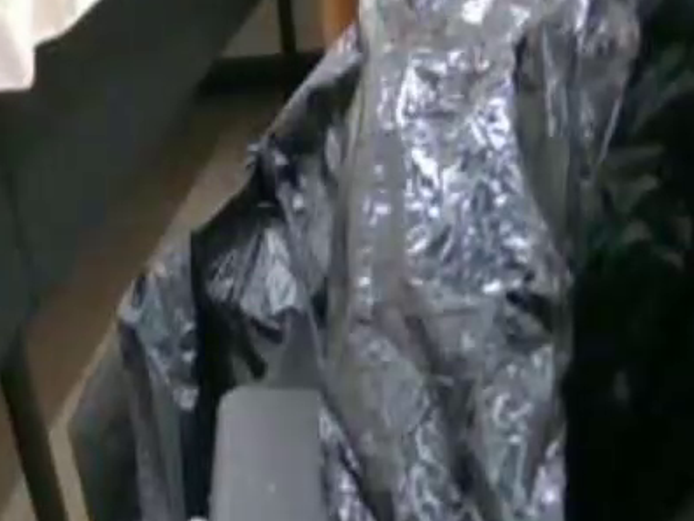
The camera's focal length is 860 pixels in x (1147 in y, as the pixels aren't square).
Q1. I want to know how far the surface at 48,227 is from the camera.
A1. About 0.623 m.

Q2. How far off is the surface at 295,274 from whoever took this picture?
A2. About 0.130 m.

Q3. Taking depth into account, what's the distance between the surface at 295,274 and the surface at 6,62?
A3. About 0.400 m.

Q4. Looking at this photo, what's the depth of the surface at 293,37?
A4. About 1.532 m.

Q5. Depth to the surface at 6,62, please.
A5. About 0.474 m.

